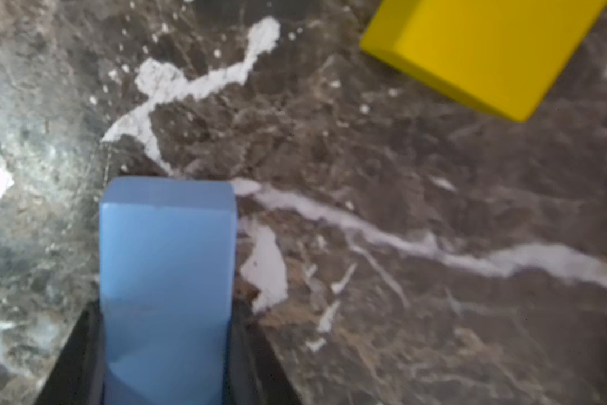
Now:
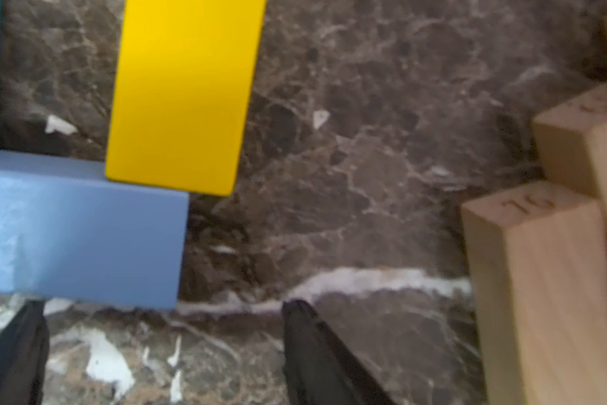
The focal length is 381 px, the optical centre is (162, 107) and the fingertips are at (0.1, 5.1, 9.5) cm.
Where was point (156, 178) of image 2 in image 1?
[448, 72]
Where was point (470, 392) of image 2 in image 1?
out of view
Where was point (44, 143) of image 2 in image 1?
out of view
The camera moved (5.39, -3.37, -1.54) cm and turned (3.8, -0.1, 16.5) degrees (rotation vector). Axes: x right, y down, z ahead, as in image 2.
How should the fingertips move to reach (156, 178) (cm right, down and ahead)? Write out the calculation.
Match in image 1: (448, 72)
Lens distortion: small
With the camera's turn undone = (448, 72) rotated by (-3.8, 0.1, -16.5) degrees = (428, 18)
Shift in x = 428 - 156 = 272 px
Pixels from centre = 428 - 162 = 266 px
Depth = (focal length · move right - pixels from centre · move ahead) / shift = (381 · 5.39 - 266 · (-1.54)) / 272 = (2053.59 - (-409.64)) / 272 = 2463.23 / 272 = 9.1 cm
Right of the camera = (x - centre x) · depth / focal length = (156 - 162) · 9.1 / 381 = -0.1 cm
Down from the camera = (y - centre y) · depth / focal length = (178 - 107) · 9.1 / 381 = 1.7 cm
From the fingertips = (right, down, depth) - fingertips = (-0.1, 1.7, 9.1) - (0.1, 5.1, 9.5) = (-0.2, -3.4, -0.4) cm
Would closing now pinch that exact spot? no
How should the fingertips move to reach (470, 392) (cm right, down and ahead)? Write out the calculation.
Match in image 1: out of view, so can't triangulate
Depth by eye ≈ 11.5 cm
Right of the camera ≈ 9.3 cm
Down from the camera ≈ 8.1 cm
From the fingertips = (right, down, depth) - fingertips = (9.3, 8.1, 11.5) - (0.1, 5.1, 9.5) = (9.2, 3.0, 2.0) cm
Would closing now pinch that exact spot? no
